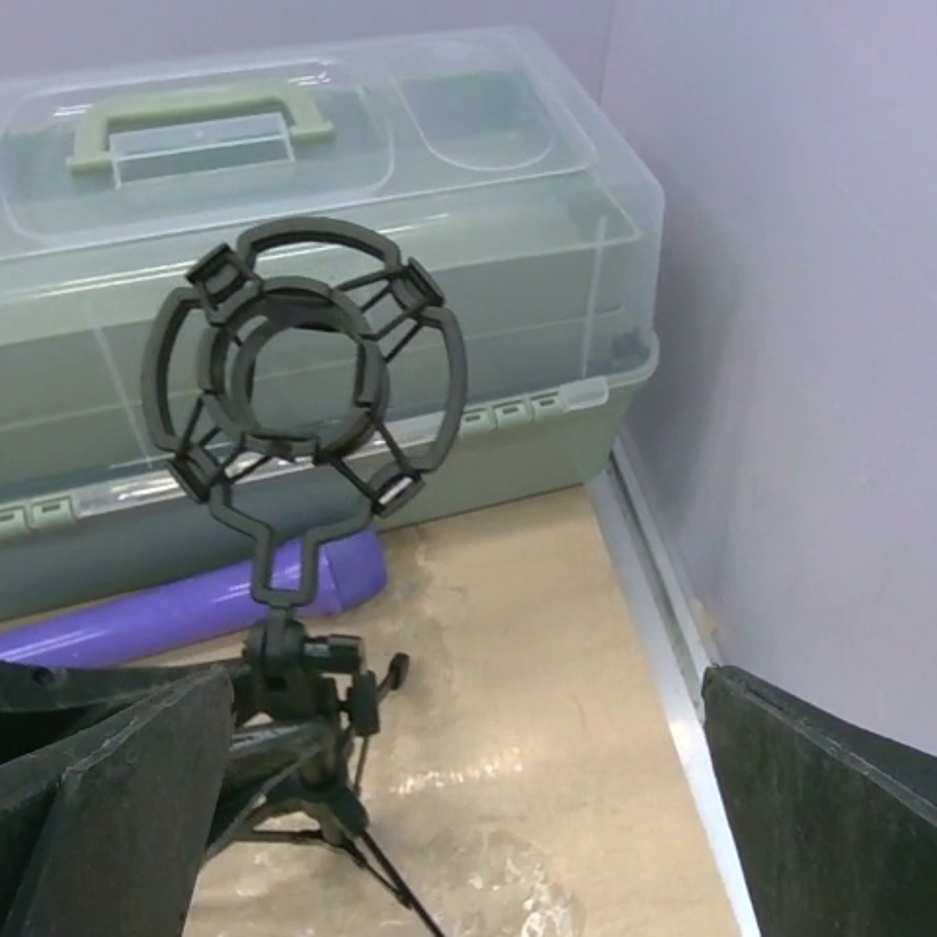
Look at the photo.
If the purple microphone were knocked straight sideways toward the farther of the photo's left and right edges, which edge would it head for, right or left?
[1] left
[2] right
2
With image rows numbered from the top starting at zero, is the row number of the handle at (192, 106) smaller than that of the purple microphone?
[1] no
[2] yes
2
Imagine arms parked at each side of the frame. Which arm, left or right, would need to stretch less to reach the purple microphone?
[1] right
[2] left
2
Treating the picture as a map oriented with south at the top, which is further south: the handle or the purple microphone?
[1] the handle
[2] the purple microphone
1
